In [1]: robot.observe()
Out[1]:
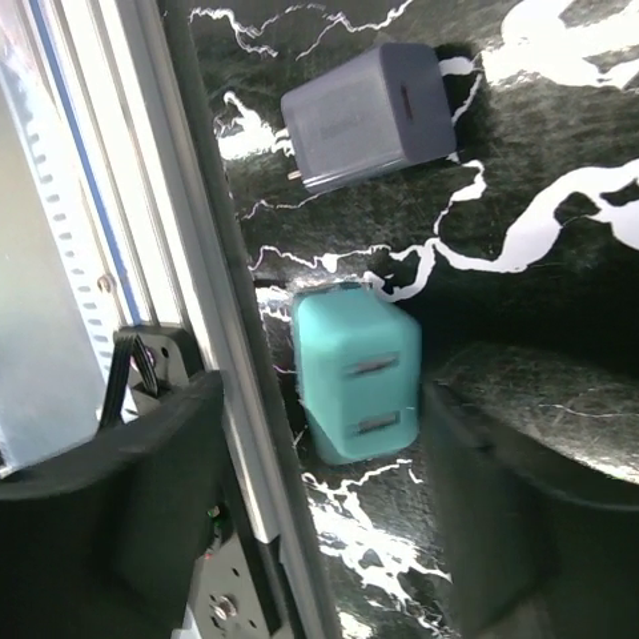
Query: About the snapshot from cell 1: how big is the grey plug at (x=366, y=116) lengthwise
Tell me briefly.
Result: My estimate is 4.2cm.
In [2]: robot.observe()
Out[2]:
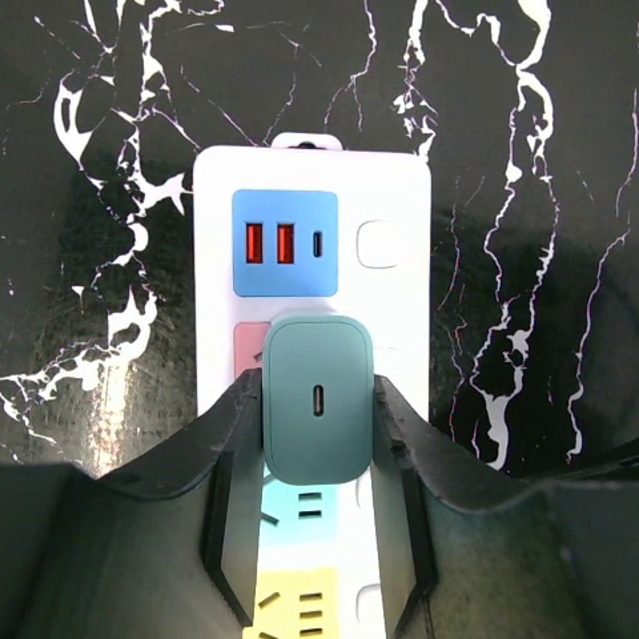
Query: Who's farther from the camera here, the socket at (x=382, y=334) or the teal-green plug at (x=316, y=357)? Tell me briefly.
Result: The socket sits farther back.
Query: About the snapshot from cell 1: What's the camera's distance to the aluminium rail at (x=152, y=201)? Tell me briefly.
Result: It's roughly 23.9cm from the lens.
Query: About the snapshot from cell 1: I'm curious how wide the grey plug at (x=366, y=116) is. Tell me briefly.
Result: 2.7cm wide.
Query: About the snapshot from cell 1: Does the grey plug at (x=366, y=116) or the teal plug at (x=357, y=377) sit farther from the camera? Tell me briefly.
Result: The teal plug is the more distant one.
